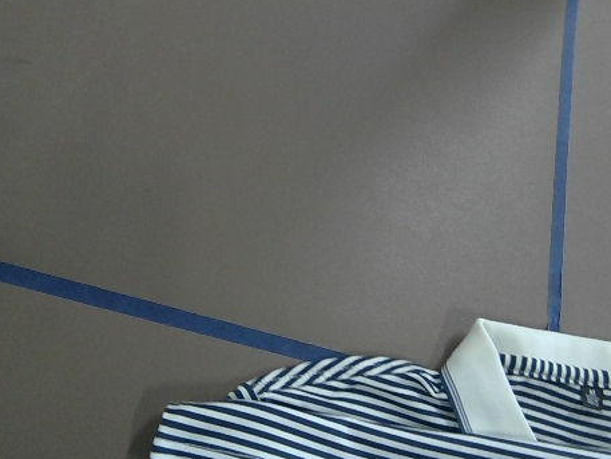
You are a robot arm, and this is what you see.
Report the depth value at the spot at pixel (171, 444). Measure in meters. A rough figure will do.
~0.30 meters

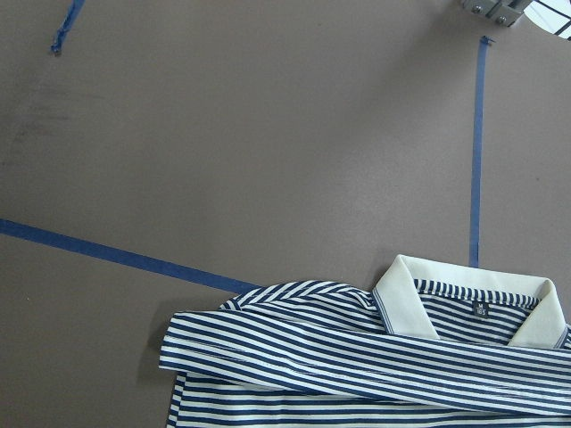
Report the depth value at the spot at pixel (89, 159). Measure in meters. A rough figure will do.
~0.32 meters

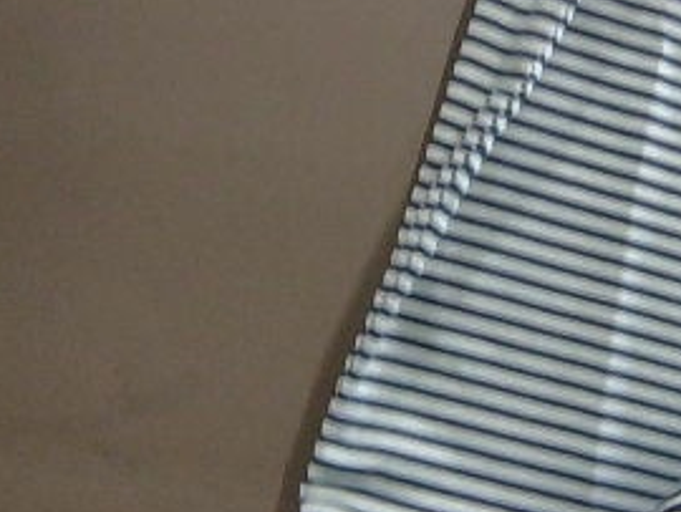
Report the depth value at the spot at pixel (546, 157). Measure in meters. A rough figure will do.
~0.34 meters

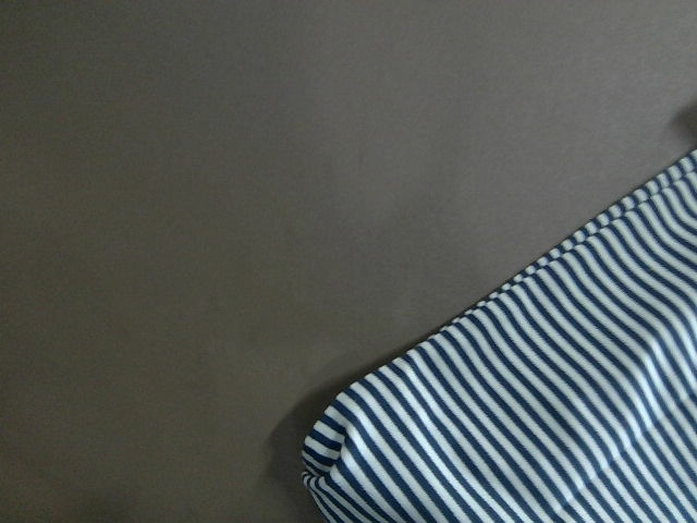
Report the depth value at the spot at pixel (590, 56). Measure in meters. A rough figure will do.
~0.21 meters

